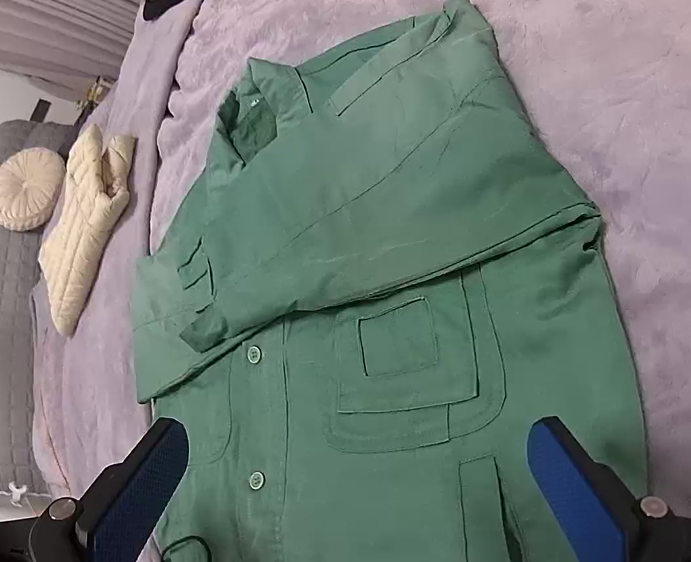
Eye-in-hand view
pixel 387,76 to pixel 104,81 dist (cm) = 230.1
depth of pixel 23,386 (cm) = 110.2
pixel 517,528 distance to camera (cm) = 15.4
